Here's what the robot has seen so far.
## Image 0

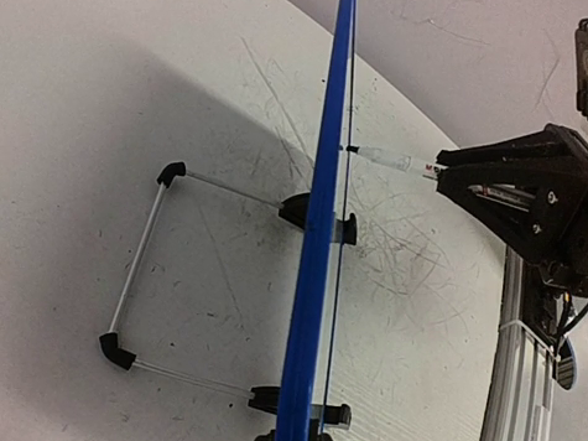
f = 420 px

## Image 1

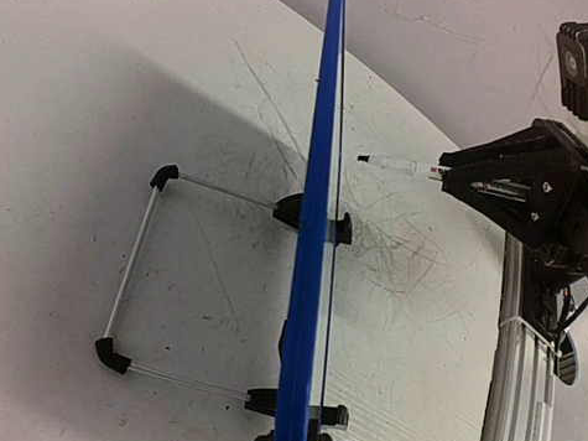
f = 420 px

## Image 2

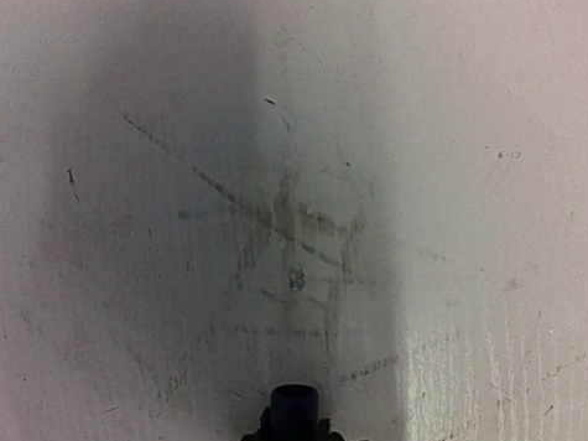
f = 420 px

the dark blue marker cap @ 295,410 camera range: 8.6 centimetres
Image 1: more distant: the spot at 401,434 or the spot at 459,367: The spot at 459,367
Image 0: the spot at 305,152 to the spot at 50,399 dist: 31.5 centimetres
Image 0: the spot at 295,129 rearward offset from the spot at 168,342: 17.6 centimetres
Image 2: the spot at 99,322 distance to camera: 9.6 centimetres
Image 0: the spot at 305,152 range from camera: 41.8 centimetres
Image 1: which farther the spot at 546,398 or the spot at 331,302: The spot at 546,398
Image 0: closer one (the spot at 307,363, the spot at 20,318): The spot at 307,363
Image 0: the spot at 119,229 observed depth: 27.6 centimetres
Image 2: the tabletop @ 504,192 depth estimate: 10.0 centimetres
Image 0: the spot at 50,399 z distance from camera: 19.7 centimetres
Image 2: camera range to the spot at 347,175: 9.9 centimetres
